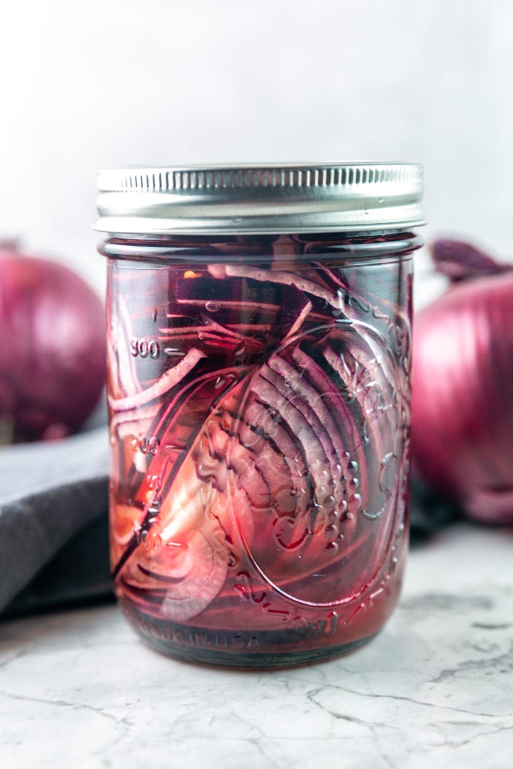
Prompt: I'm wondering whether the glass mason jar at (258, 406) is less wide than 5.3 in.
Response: yes

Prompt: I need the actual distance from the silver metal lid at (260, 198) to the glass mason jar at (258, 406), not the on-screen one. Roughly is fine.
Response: about 2 in

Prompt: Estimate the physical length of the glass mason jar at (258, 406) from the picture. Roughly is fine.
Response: about 5 in

